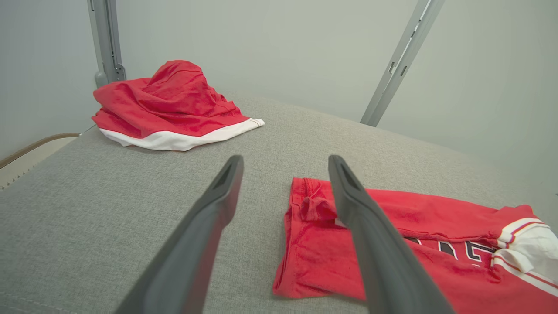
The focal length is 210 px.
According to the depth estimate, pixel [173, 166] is 0.27 metres from the camera.
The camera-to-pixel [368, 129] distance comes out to 0.51 metres.
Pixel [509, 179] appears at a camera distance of 0.48 metres.
